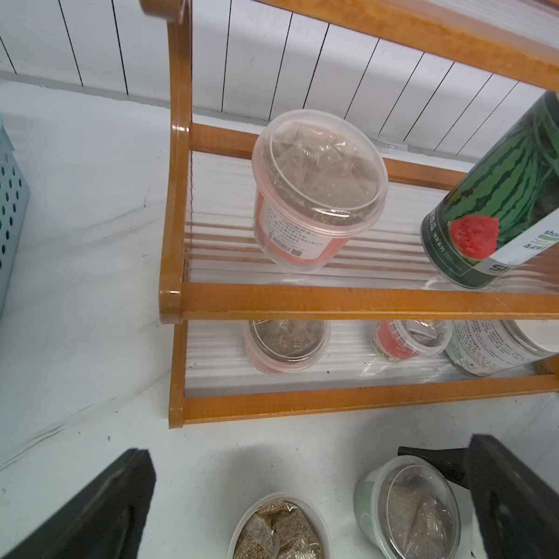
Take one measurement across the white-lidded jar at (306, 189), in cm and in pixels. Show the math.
Physical size ≈ 7.4 cm
Edge pixels: (256, 191), (386, 188)
Size in the image = √((386 - 256)² + (191 - 188)²) = 130 px
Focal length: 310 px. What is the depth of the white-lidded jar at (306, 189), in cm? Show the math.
Depth = focal length · physical size / size in the image = 310 · 7.4 / 130 = 17.6 cm
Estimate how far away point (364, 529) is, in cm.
28.2
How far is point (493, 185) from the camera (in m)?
0.199
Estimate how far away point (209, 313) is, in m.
0.178
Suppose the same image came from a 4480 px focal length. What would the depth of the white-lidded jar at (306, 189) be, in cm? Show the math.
Depth = focal length · physical size / size in the image = 4480 · 7.4 / 130 = 255.0 cm
